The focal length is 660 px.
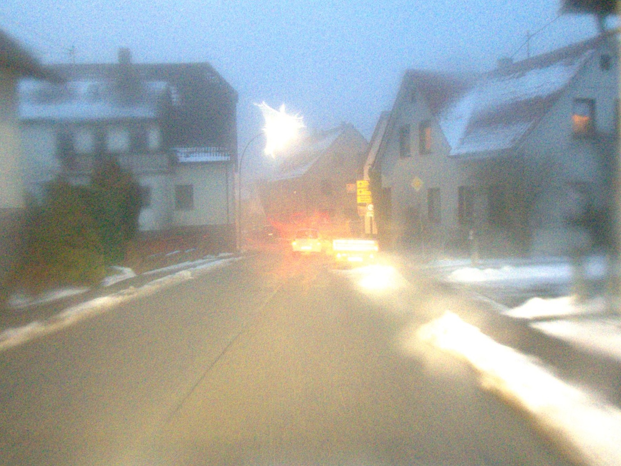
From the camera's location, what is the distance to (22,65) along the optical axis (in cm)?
1361

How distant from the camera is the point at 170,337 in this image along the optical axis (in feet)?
30.5

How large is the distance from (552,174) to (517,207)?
1.79 metres

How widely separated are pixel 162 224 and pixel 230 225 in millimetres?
4074

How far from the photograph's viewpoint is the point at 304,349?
8277 mm

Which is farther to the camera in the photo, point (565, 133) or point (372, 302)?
point (565, 133)

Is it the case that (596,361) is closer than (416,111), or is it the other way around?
(596,361)

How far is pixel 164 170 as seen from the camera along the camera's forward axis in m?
32.3

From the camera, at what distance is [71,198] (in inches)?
596

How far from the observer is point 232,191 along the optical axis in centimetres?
3502

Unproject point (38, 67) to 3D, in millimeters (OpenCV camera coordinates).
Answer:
(-5768, -3335, 14006)

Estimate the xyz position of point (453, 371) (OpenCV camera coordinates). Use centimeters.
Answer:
(157, 145, 722)

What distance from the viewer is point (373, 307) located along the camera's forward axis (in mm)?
12710

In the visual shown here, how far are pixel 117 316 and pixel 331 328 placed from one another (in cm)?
378

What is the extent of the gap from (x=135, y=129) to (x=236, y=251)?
8.07 meters

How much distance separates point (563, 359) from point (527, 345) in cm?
105

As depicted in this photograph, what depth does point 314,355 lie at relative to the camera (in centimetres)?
794

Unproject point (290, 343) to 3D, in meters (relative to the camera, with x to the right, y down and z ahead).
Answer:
(-0.26, 1.38, 8.59)

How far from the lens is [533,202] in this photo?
2375 cm

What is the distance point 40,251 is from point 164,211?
17.6m

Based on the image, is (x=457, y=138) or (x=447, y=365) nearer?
(x=447, y=365)

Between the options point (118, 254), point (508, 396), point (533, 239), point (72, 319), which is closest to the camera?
point (508, 396)

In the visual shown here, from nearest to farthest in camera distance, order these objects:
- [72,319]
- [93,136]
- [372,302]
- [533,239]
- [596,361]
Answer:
[596,361] → [72,319] → [372,302] → [533,239] → [93,136]
